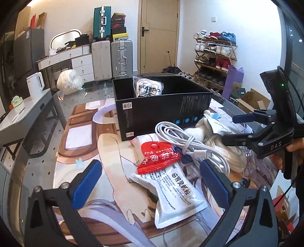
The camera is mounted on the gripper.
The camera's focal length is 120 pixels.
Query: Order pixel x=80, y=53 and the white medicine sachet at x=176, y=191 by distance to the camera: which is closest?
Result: the white medicine sachet at x=176, y=191
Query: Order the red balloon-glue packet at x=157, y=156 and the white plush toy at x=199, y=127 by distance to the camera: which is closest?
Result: the red balloon-glue packet
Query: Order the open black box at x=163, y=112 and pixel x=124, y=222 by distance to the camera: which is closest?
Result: pixel x=124, y=222
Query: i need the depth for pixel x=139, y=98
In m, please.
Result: 0.155m
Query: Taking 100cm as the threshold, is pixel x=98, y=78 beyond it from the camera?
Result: yes
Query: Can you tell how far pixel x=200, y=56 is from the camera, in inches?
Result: 60.0in
